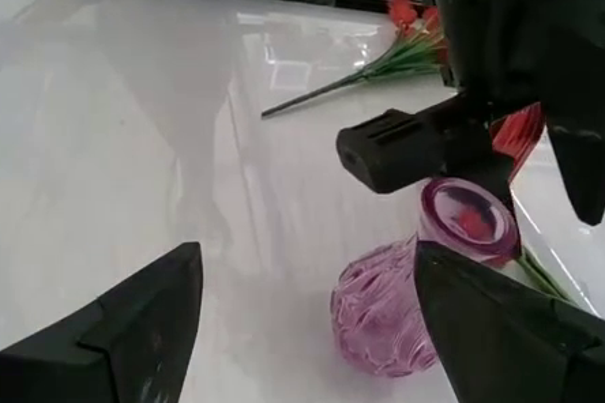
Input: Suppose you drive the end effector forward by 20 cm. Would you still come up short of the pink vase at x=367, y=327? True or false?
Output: False
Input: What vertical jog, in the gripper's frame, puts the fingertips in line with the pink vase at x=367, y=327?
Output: 8.0 cm down
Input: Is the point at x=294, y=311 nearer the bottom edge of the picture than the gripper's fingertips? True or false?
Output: True
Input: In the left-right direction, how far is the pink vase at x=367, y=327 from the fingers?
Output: 3.6 cm right
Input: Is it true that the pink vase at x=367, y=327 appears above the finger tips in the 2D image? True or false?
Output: False
